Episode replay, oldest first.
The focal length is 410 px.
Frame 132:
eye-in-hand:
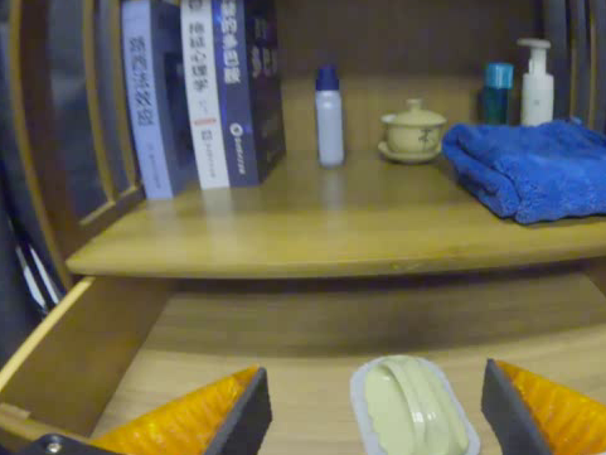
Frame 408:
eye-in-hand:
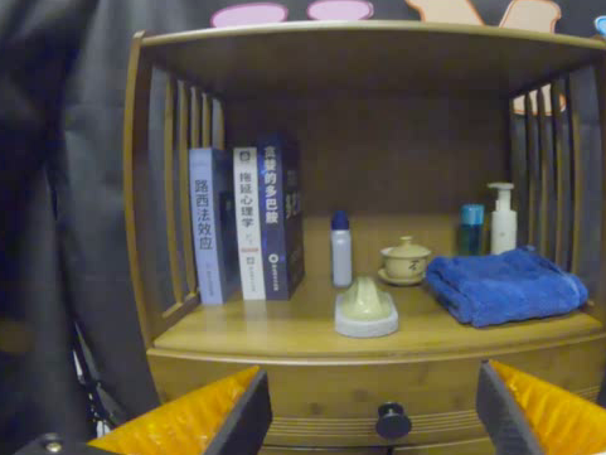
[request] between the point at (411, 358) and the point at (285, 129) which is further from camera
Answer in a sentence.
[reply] Of the point at (411, 358) and the point at (285, 129), the one sitting further away is the point at (285, 129).
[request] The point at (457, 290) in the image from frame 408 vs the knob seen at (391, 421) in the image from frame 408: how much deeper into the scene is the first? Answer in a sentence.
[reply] Compared with the knob seen at (391, 421) in the image from frame 408, the point at (457, 290) in the image from frame 408 is farther from the lens by 0.096 m.
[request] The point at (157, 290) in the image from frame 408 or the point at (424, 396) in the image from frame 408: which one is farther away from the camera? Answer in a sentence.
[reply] For the point at (157, 290) in the image from frame 408 versus the point at (424, 396) in the image from frame 408, the deeper object is the point at (157, 290) in the image from frame 408.
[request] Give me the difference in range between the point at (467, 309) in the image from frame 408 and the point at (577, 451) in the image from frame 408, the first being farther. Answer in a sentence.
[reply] With the point at (577, 451) in the image from frame 408 set to zero depth, the point at (467, 309) in the image from frame 408 sits at 0.372 m.
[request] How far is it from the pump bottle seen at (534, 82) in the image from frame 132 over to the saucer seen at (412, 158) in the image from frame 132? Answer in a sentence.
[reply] The actual distance between the pump bottle seen at (534, 82) in the image from frame 132 and the saucer seen at (412, 158) in the image from frame 132 is close to 0.210 m.
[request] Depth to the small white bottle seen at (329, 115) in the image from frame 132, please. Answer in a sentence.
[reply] The distance from the camera to the small white bottle seen at (329, 115) in the image from frame 132 is 0.471 m.
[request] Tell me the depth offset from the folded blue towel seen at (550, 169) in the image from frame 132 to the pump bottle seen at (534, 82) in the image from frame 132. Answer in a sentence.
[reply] The depth of the pump bottle seen at (534, 82) in the image from frame 132 exceeds that of the folded blue towel seen at (550, 169) in the image from frame 132 by 0.163 m.
